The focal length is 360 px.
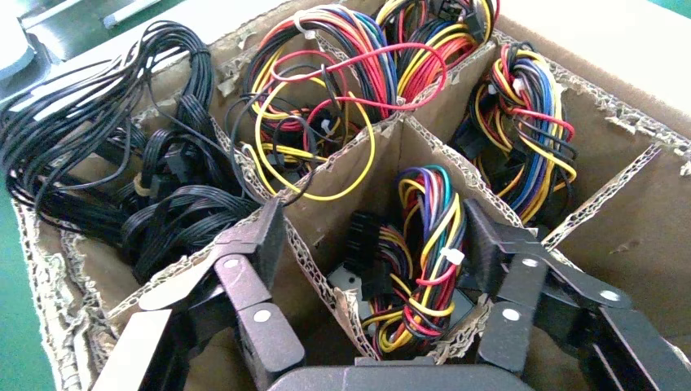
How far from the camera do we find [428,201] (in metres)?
0.156

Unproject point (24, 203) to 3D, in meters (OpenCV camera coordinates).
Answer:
(-0.147, 0.002, 0.160)

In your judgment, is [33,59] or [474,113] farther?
[33,59]

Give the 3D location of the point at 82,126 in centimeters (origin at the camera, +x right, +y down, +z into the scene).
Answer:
(-12.7, -3.5, 16.9)

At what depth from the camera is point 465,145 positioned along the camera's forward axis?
22.0cm

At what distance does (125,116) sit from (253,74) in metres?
0.073

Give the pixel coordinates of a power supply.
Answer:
(349, 287)

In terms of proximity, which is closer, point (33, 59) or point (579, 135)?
point (579, 135)

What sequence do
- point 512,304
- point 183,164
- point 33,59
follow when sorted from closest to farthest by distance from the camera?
point 512,304 → point 183,164 → point 33,59

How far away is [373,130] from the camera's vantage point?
0.593 feet

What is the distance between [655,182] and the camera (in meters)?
0.170

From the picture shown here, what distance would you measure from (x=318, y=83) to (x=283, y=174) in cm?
5.8

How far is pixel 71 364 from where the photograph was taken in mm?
129

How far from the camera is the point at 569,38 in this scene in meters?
0.189

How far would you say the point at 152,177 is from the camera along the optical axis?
0.181 meters

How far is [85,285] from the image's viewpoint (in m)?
0.153

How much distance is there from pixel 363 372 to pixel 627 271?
0.229 meters

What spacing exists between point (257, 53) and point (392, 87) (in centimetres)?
8.7
